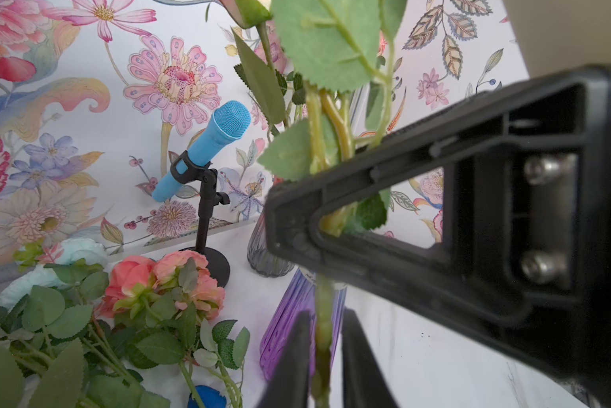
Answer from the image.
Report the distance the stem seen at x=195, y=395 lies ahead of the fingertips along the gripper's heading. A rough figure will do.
9 centimeters
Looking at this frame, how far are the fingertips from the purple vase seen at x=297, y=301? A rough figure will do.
25 centimeters
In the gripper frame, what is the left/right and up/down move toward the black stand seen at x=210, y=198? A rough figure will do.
left 18 centimeters, then down 13 centimeters
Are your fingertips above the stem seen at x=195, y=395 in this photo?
yes
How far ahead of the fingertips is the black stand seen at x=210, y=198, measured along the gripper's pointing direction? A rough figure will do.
30 centimeters
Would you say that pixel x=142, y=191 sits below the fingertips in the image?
no
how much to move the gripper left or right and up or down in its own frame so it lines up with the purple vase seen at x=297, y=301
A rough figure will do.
left 4 centimeters, then down 19 centimeters
